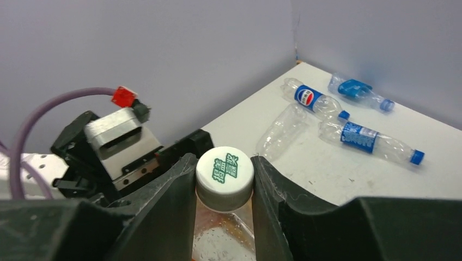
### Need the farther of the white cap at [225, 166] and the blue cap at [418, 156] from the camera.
It's the blue cap.

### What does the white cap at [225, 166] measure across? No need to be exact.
Something like 3 cm.

